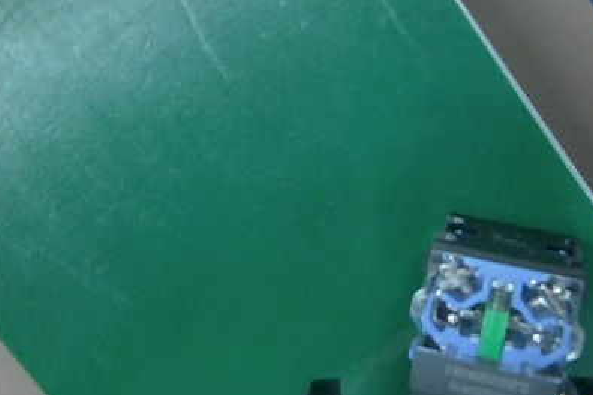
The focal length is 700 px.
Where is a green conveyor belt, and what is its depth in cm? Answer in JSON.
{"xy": [211, 99], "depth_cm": 17.2}
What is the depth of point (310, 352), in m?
0.182
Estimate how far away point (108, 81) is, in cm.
17.2
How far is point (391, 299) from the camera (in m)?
0.178
